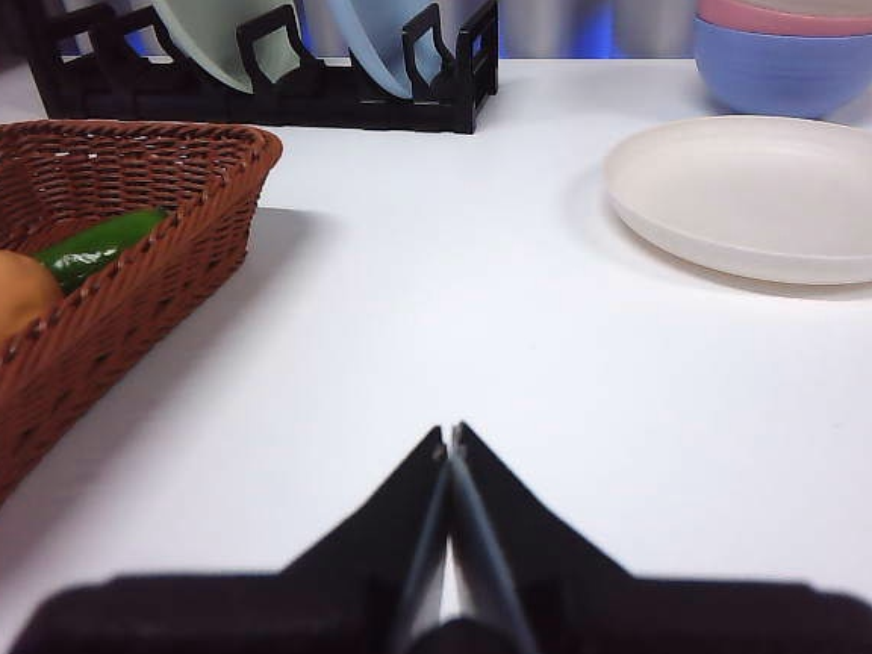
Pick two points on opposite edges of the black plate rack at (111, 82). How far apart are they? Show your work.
Physical size ~ 42.7 cm
Edges: (32, 71), (497, 66)
Size in the image = sqrt((497 - 32)**2 + (71 - 66)**2) = 465 px
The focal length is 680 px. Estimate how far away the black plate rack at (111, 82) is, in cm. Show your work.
Distance = focal length * physical size / size in the image = 680 * 42.7 / 465 = 62.4 cm
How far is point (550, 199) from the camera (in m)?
0.455
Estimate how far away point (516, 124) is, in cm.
57.9
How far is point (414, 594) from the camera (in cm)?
8.6
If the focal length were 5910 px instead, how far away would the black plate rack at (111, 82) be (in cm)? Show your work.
Distance = focal length * physical size / size in the image = 5910 * 42.7 / 465 = 542.7 cm
